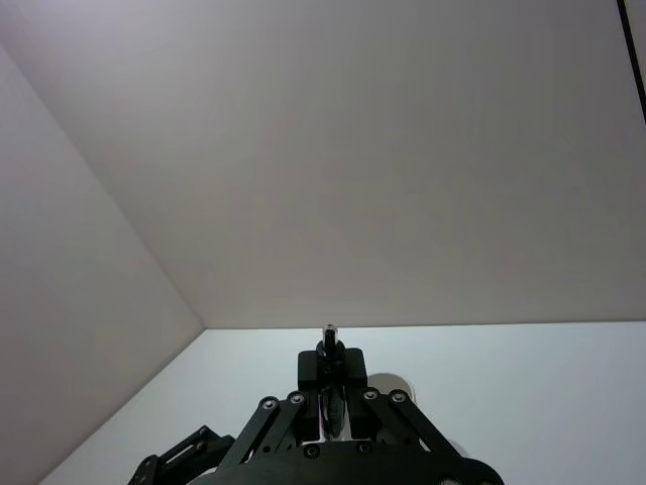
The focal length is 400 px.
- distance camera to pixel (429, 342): 580 mm
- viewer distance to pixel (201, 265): 872 mm
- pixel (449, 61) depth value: 393 mm
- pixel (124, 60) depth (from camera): 642 mm
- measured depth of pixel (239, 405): 667 mm
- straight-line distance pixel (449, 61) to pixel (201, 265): 658 mm
